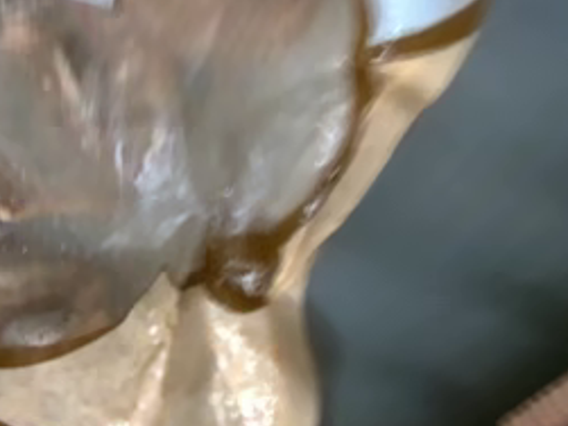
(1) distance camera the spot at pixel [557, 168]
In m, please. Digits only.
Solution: 0.183
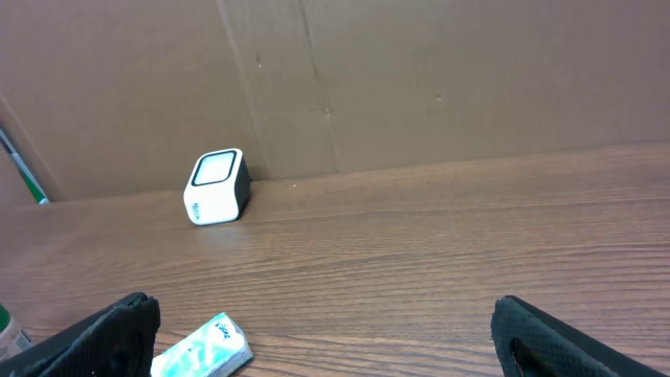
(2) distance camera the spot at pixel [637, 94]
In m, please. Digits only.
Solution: 0.501
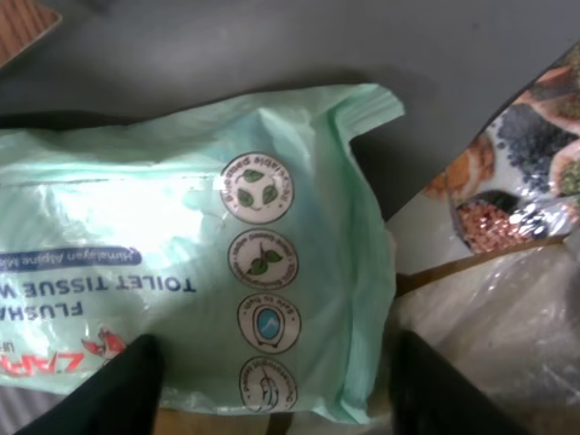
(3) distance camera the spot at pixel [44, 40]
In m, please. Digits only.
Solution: 0.078
